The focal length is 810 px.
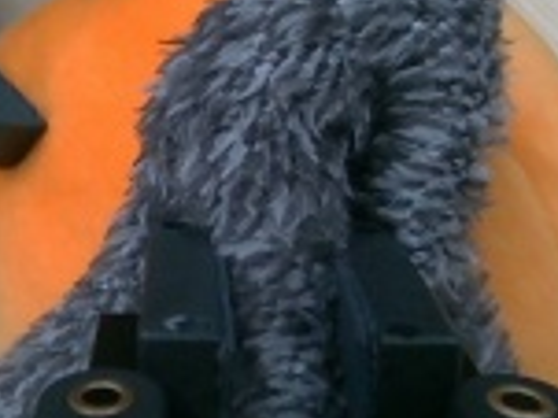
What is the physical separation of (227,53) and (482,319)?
0.044 meters

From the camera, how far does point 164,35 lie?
125 millimetres

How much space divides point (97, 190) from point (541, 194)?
0.070m

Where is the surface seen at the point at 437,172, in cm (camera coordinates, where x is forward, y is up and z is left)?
(10.1, 0.4, -1.9)

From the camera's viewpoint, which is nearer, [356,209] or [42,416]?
[42,416]

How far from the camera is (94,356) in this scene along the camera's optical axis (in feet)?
0.264

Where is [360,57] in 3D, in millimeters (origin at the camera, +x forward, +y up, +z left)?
(99, 18, -9)

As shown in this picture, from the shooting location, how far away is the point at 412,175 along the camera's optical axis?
10.0cm

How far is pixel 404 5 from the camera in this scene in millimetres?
105

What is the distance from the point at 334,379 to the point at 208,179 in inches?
1.06

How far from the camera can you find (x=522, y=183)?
0.132 m

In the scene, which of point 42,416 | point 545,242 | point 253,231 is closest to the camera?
point 42,416

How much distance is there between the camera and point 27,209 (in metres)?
0.125

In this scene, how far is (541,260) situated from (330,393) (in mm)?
60

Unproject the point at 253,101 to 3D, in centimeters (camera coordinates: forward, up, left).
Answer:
(9.4, 1.2, 0.3)

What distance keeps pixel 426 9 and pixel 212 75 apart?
0.031 meters

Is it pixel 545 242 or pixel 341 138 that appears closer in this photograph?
pixel 341 138

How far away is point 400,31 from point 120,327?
0.051m

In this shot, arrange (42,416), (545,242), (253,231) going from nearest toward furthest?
(42,416) < (253,231) < (545,242)

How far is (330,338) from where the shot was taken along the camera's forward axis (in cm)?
8.6

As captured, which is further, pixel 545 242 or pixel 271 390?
pixel 545 242

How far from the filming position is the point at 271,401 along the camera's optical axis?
0.267ft

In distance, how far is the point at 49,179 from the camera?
12.4 centimetres
